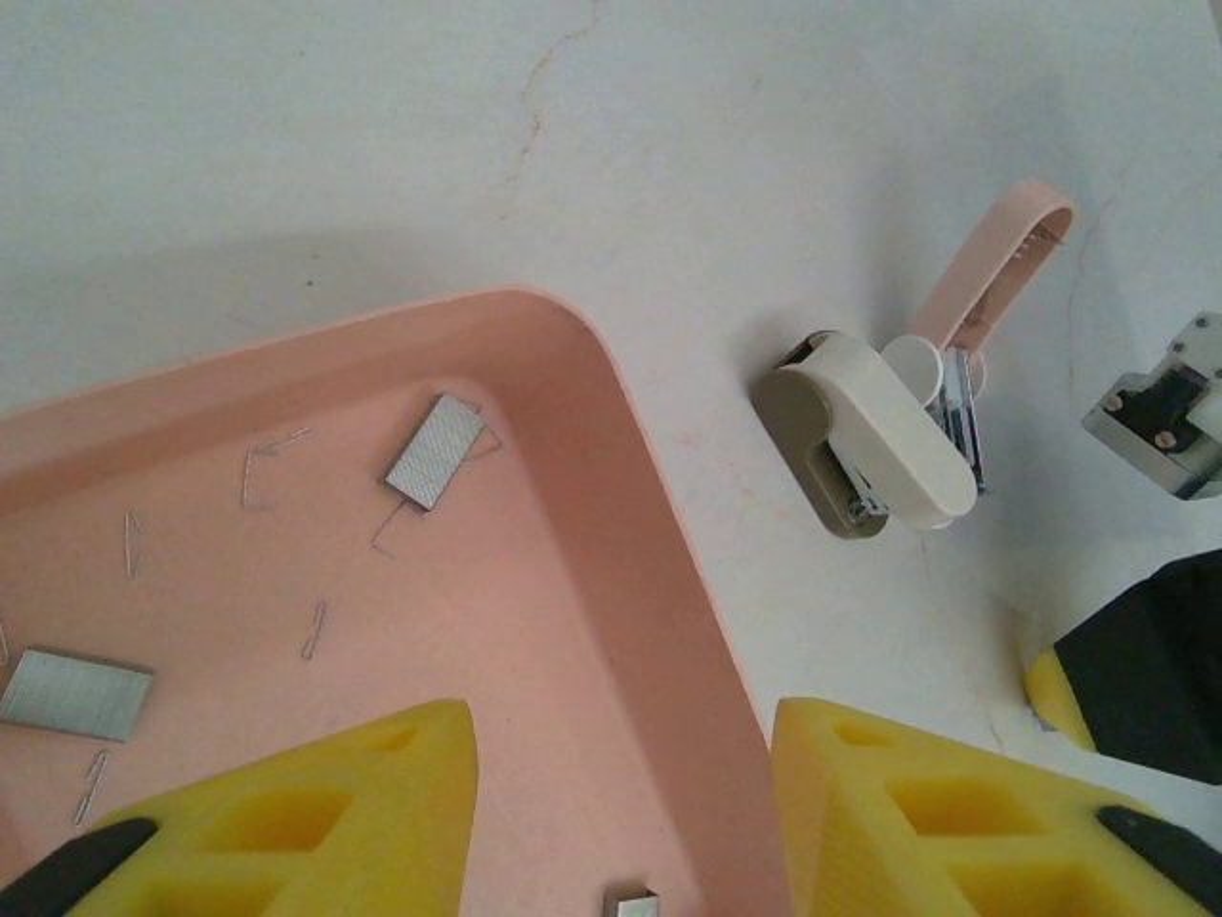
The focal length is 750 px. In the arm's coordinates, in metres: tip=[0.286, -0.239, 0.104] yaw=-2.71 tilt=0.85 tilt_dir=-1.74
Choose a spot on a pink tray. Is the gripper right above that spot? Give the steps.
Pink tray: at (545, 600)
Where the gripper would land: (414, 690)
Gap right in the picture ≈ 0.031 m
Gap up in the picture ≈ 0.020 m
Picture right, in the arm's axes = (cos(yaw), sin(yaw)) = (cos(-2.71), sin(-2.71)) = (-0.908, -0.418)
Picture up, in the arm's axes = (-sin(yaw), cos(yaw)) = (0.418, -0.908)
Move = gap right × picture right + gap up × picture up = 0.031 × (-0.908, -0.418) + 0.020 × (0.418, -0.908) = (-0.020, -0.031) m
New position = tip + move = (0.286, -0.239) + (-0.020, -0.031) = (0.266, -0.270) m
Distance to move = √((-0.020)² + (-0.031)²) = 0.037 m
Lined up (within 0.02 m)? 0.037 ≥ 0.02, so no
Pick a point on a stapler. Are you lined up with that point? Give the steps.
Stapler: at (871, 428)
Where the gripper would land: (414, 690)
Gap right in the picture ≈ 0.115 m
Gap up in the picture ≈ 0.067 m
Picture right, in the arm's axes = (cos(yaw), sin(yaw)) = (cos(-2.71), sin(-2.71)) = (-0.908, -0.418)
Picture up, in the arm's axes = (-sin(yaw), cos(yaw)) = (0.418, -0.908)
Move = gap right × picture right + gap up × picture up = 0.115 × (-0.908, -0.418) + 0.067 × (0.418, -0.908) = (-0.076, -0.109) m
New position = tip + move = (0.286, -0.239) + (-0.076, -0.109) = (0.210, -0.348) m
Distance to move = √((-0.076)² + (-0.109)²) = 0.133 m
Lined up (within 0.02 m)? 0.133 ≥ 0.02, so no
